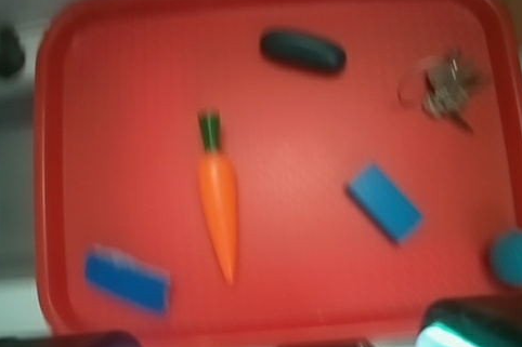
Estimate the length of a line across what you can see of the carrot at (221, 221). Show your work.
Real size ≈ 12.2 cm
Opposite edges: (210, 113), (227, 280)
Size in the image = √((227 - 210)² + (280 - 113)²) = 168 px
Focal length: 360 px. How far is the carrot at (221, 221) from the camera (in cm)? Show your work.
Depth = focal length × real size / size in the image = 360 × 12.2 / 168 = 26.1 cm
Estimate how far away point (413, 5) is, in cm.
29.7
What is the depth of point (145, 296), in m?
0.259
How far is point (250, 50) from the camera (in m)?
0.288
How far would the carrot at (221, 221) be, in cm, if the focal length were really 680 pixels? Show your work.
Depth = focal length × real size / size in the image = 680 × 12.2 / 168 = 49.4 cm
